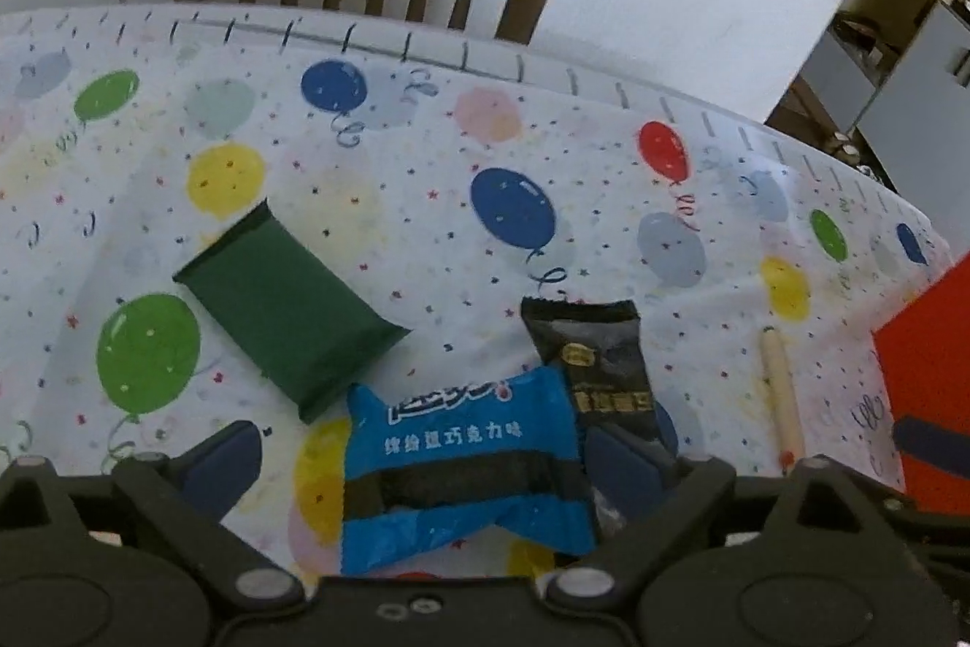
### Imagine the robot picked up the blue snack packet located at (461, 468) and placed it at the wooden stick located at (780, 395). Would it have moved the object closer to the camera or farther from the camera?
farther

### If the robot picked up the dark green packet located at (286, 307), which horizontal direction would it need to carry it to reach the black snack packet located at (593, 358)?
right

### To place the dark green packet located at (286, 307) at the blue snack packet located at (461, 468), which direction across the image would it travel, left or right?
right

